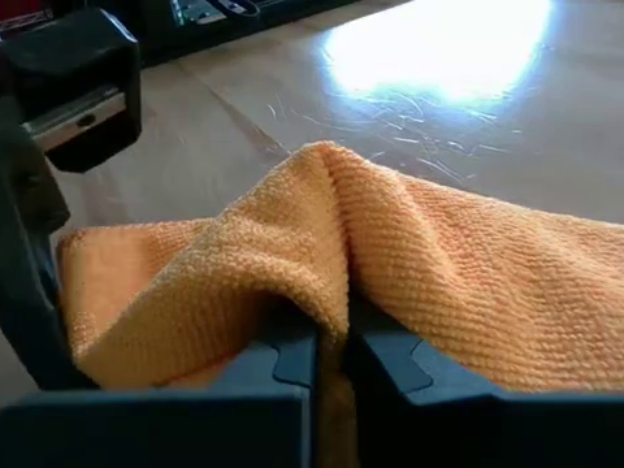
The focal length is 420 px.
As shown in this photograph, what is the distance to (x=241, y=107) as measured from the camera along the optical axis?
27.5 cm

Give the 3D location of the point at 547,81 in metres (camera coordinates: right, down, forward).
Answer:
(0.142, -0.092, 0.258)

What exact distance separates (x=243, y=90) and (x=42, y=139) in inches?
7.57

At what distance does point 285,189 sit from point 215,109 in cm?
19.5

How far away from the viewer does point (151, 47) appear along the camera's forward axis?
36.9 cm

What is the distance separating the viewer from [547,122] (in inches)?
8.76

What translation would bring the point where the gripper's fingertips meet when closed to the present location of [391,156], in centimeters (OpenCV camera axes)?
(3.4, -5.8, 10.5)

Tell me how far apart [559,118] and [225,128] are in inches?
7.32

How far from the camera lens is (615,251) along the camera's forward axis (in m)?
0.136

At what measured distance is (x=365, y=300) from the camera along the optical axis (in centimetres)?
9.7

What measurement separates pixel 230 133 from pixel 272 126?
0.083 feet

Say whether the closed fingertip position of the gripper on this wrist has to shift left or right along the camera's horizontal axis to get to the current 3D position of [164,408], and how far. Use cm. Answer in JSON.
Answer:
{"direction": "left", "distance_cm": 1.8}

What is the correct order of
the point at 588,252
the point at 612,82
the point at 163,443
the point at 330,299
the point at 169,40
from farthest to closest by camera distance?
the point at 169,40 > the point at 612,82 > the point at 588,252 > the point at 330,299 > the point at 163,443

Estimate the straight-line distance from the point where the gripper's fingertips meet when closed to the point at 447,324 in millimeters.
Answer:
30

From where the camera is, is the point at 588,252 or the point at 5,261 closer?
the point at 5,261

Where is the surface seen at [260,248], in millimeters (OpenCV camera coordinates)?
(-12, 3, 93)

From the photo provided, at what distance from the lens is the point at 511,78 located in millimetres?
265

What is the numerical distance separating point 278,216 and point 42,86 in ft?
0.277

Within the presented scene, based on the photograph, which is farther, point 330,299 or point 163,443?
point 330,299

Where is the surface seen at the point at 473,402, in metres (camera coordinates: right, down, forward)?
(0.015, 0.015, 0.039)

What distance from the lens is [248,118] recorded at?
0.857ft

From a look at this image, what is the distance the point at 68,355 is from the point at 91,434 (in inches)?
3.56

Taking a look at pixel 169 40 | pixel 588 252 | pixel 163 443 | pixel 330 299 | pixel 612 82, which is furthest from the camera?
pixel 169 40

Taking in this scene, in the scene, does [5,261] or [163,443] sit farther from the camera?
[5,261]

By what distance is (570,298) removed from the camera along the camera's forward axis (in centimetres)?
11.3

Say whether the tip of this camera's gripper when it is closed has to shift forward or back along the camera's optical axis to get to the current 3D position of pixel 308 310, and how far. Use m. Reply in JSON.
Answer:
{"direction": "back", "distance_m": 0.022}

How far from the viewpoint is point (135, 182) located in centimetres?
22.1
